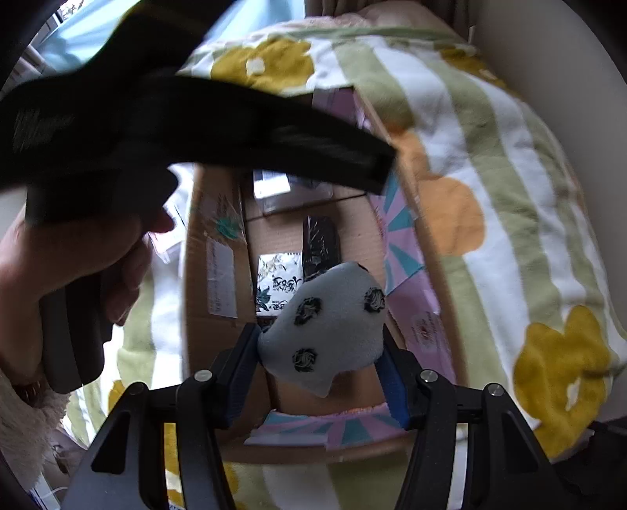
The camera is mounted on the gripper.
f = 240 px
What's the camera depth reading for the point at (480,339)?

193 mm.

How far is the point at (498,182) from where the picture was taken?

238 mm.

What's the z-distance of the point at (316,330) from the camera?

93 mm.

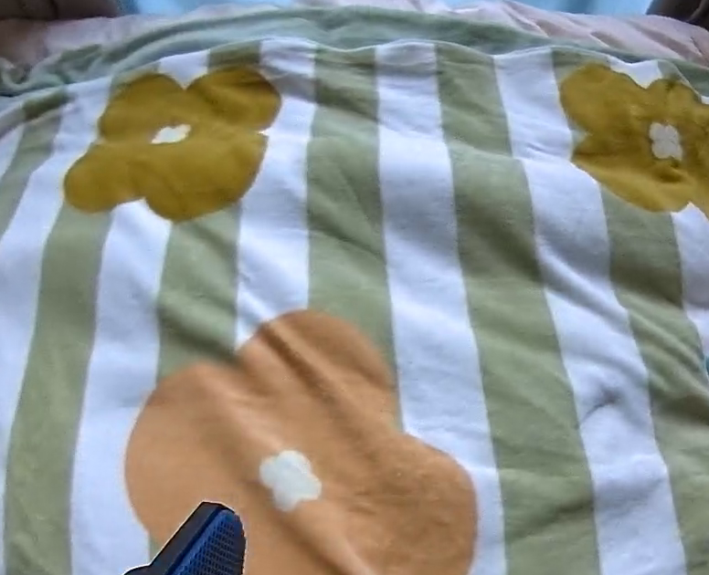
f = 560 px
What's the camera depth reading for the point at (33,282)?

500 mm.

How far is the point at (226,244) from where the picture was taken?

514 mm.

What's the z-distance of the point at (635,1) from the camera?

896 mm.

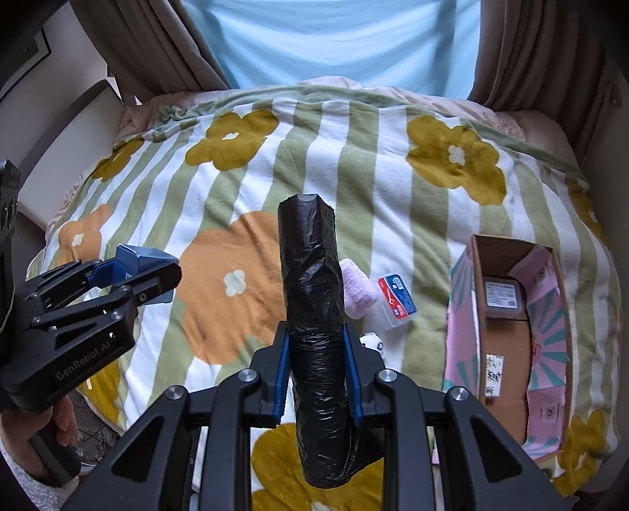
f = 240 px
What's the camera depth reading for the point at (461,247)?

370 mm.

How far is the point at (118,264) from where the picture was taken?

127 mm.

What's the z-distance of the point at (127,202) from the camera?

507 mm.

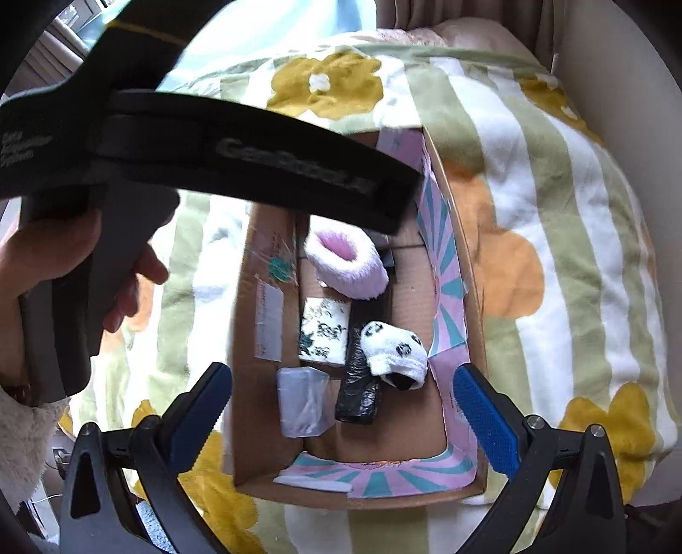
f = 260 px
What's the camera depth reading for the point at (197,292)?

321 mm.

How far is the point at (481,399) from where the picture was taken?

83 mm.

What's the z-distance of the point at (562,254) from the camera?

232 mm.

